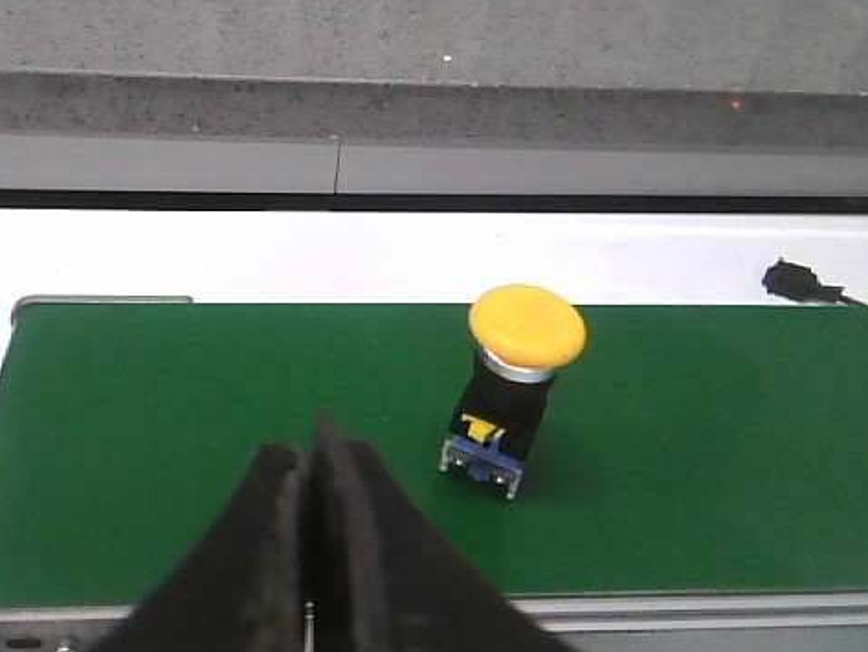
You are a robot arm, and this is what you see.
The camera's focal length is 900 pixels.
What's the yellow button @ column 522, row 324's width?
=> 1.5 in
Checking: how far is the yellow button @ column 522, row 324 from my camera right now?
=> 12.1 in
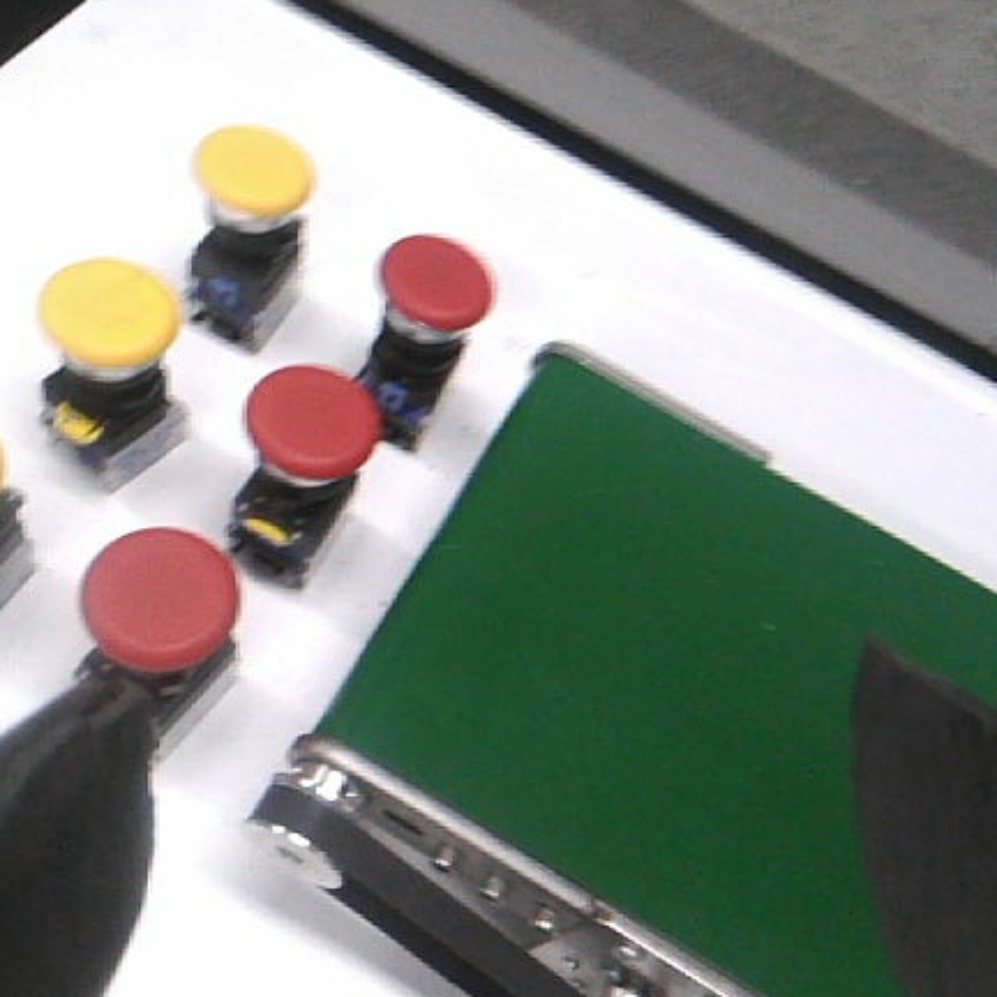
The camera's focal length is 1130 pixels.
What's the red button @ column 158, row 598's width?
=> 1.5 in
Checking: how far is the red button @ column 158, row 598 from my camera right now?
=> 11.1 in
